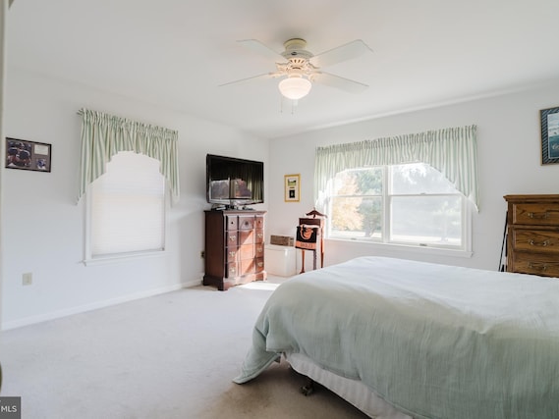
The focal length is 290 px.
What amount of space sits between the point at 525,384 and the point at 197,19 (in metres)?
2.71

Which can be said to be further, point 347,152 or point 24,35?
point 347,152

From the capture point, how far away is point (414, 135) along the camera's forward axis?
4.09 meters

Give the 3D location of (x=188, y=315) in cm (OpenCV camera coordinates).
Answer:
(-102, 117, 322)

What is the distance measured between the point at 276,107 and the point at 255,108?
282 millimetres

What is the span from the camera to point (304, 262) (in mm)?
5015

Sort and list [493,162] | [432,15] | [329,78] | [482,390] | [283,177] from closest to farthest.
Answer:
[482,390] < [432,15] < [329,78] < [493,162] < [283,177]

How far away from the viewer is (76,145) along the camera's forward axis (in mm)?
3201

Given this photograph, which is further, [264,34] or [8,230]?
[8,230]

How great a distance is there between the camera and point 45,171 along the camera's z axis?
298 centimetres

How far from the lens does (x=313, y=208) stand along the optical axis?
5.08 m

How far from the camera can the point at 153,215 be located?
3.96 metres

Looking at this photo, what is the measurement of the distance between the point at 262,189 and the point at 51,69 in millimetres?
3125

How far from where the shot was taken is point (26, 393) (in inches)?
72.6

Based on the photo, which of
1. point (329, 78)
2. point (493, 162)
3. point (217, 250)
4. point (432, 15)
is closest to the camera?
point (432, 15)

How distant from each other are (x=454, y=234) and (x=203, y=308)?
10.7 feet

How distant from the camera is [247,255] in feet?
14.9

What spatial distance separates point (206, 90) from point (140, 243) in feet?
7.00

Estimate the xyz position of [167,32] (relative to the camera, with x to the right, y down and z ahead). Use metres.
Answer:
(-0.87, -1.36, 2.24)

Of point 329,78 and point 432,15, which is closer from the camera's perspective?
point 432,15

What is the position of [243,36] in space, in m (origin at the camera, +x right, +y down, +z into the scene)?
(-0.29, -1.35, 2.29)

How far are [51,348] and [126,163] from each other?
2161mm

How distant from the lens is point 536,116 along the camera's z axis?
3338mm
